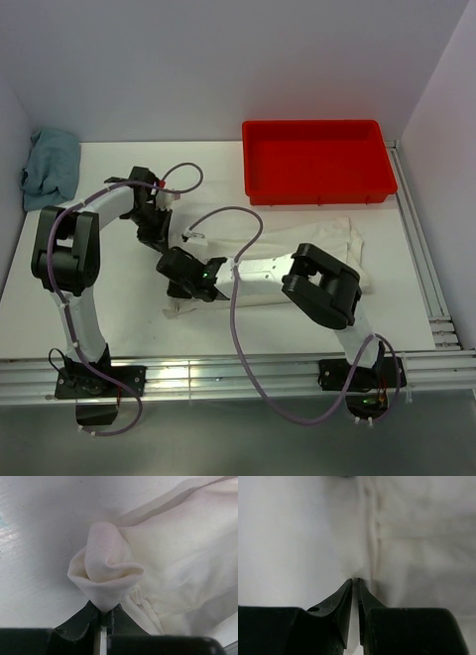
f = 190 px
Is it the case that the t-shirt at pixel (x=105, y=570) is closer to the camera than the surface at (x=25, y=620)? Answer yes or no. yes
How much distance separates the camera from the surface at (x=37, y=478)? 3.6 inches from the camera.
How far is the surface at (x=218, y=513) to the t-shirt at pixel (x=105, y=570)? About 3.2 inches.
So how far away from us is the surface at (x=218, y=513) in this picture? Its depth is about 4.9 inches.
Estimate the camera's range to the surface at (x=74, y=591). I'd estimate 5.6 inches.
Does the surface at (x=88, y=586) lie beyond 2.3 inches of the camera? Answer yes or no. yes
How far away does the surface at (x=89, y=491) sit from the point where this was shot? Around 4.1 inches.
